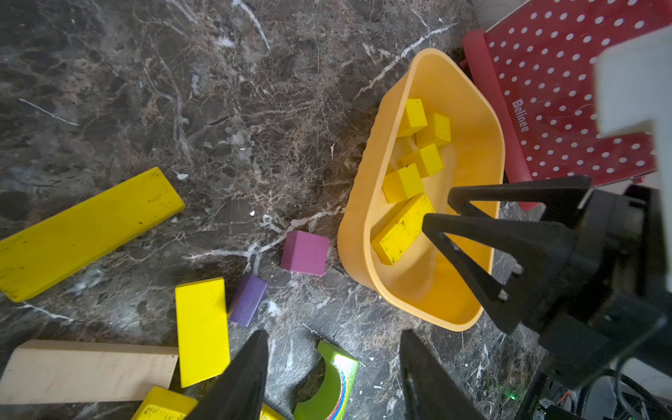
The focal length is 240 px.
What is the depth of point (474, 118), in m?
0.293
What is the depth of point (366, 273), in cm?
17.8
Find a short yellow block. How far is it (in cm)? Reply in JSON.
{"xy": [400, 232], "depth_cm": 25.3}
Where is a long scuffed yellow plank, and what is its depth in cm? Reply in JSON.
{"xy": [110, 217], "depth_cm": 14.3}
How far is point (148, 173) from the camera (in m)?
0.155
